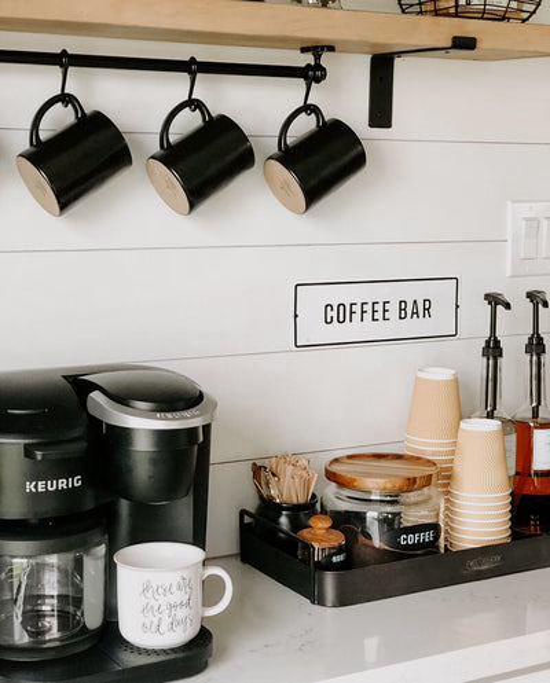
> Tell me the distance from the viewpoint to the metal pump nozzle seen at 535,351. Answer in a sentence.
From the lens, the metal pump nozzle seen at 535,351 is about 197.6 cm away.
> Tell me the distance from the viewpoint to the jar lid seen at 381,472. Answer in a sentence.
From the lens, the jar lid seen at 381,472 is about 186.0 cm away.
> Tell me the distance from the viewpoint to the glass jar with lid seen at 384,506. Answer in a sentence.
From the lens, the glass jar with lid seen at 384,506 is about 182.2 cm away.
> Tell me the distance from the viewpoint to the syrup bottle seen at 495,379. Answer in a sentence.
From the lens, the syrup bottle seen at 495,379 is about 199.9 cm away.
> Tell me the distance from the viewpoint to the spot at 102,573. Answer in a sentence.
From the lens, the spot at 102,573 is about 166.3 cm away.
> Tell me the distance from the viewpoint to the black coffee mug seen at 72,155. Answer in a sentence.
From the lens, the black coffee mug seen at 72,155 is about 174.0 cm away.
